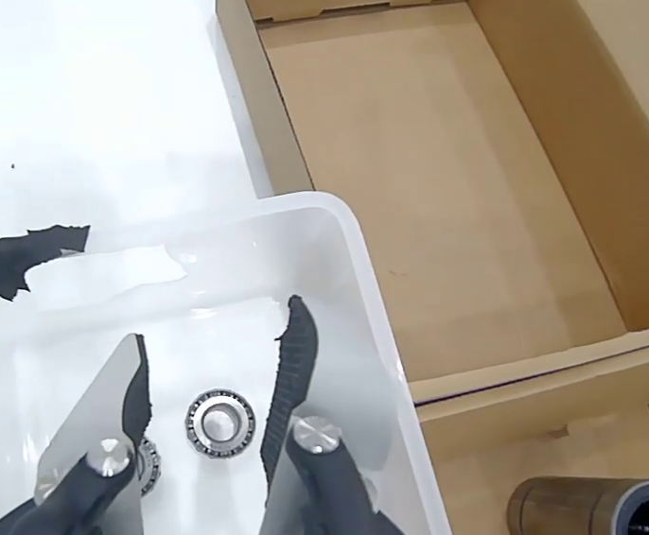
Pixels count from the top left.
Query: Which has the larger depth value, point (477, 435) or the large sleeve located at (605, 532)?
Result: Point (477, 435)
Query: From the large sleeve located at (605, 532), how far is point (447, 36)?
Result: About 34.5 cm
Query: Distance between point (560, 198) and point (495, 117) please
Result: About 7.3 cm
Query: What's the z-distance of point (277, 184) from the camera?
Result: About 28.5 cm
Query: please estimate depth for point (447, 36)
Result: About 39.6 cm
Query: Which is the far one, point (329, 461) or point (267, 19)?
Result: Point (267, 19)
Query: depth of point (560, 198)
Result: About 35.9 cm
